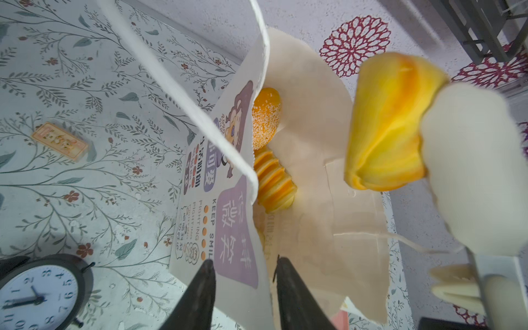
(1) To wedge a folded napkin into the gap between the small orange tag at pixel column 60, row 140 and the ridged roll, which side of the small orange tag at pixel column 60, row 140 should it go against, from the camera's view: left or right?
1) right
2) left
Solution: 1)
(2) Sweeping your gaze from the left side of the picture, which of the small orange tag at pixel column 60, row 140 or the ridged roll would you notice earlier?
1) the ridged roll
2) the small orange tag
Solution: 2)
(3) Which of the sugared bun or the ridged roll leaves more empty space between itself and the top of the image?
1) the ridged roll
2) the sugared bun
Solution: 1)
